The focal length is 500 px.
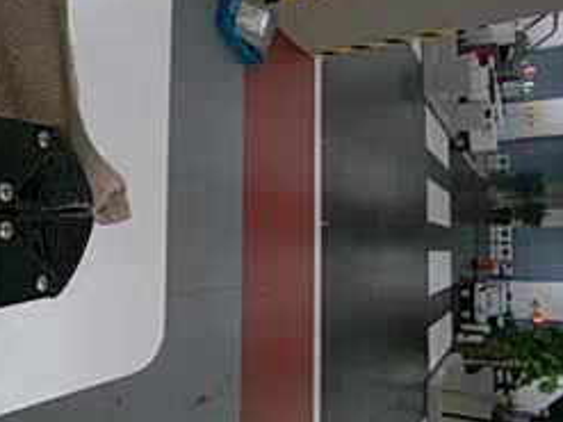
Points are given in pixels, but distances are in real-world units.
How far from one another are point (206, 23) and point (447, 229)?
6.531 meters

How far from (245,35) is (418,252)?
420.0 cm

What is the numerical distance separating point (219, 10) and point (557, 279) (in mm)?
12875

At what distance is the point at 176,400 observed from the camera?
1775 mm

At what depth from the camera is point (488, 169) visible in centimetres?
1195.5

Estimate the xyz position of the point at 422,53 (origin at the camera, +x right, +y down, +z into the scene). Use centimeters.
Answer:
(174.5, -195.4, 620.4)

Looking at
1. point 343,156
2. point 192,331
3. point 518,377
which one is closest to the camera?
point 192,331

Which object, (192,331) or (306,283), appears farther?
(306,283)

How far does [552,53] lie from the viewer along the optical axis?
432.55 inches

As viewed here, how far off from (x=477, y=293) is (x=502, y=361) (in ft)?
4.122

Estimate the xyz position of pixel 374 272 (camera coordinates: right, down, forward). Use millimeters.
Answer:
(762, 506, 4120)

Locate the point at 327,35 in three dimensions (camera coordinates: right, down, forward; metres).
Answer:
(0.238, -0.931, 2.629)

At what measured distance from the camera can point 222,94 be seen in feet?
6.863

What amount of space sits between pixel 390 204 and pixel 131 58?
14.246 ft

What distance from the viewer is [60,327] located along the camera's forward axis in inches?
14.98

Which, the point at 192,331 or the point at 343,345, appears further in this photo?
the point at 343,345

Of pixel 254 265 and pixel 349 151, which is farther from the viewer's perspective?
pixel 349 151

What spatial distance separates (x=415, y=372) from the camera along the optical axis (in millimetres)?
5361

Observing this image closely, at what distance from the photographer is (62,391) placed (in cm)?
38.1

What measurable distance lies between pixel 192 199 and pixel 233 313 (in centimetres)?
56.7

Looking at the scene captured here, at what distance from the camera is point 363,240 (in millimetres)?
3840

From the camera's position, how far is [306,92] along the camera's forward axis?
9.583ft

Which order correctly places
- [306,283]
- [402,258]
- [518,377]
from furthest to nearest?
[518,377], [402,258], [306,283]
